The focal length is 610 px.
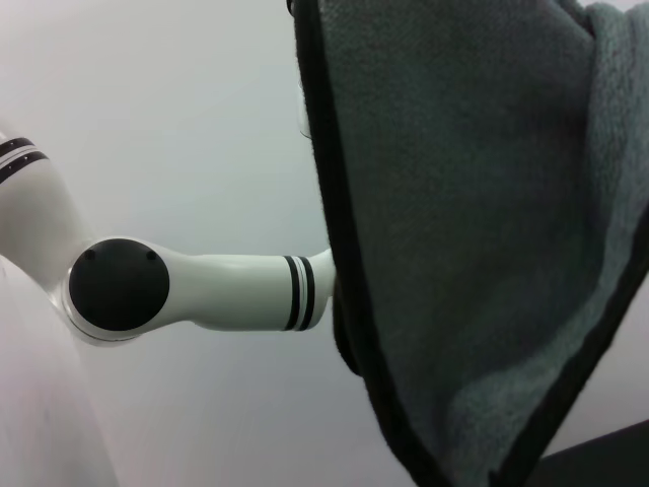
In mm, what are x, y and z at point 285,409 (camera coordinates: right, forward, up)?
(-51, 679, -181)

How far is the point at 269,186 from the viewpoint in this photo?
0.700 meters

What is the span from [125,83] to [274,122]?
172mm

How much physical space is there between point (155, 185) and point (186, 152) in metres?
0.050

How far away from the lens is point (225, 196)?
69.7cm

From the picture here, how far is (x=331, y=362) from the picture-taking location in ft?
2.240

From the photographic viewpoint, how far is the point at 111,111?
696 mm

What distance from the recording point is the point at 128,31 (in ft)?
2.303

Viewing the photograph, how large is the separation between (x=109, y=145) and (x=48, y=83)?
9.7 cm

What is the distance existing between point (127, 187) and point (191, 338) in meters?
0.184

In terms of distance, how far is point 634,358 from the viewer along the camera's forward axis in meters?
0.710

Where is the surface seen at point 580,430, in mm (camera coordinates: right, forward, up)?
(282, 703, -210)

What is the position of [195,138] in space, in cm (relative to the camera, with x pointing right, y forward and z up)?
(-15.5, 69.9, 12.2)

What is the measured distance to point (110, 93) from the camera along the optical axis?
69.7 centimetres

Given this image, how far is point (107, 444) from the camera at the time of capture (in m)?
0.671

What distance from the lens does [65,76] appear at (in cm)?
69.6

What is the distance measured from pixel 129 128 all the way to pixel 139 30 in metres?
0.112

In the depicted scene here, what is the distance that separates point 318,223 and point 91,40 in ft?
1.080
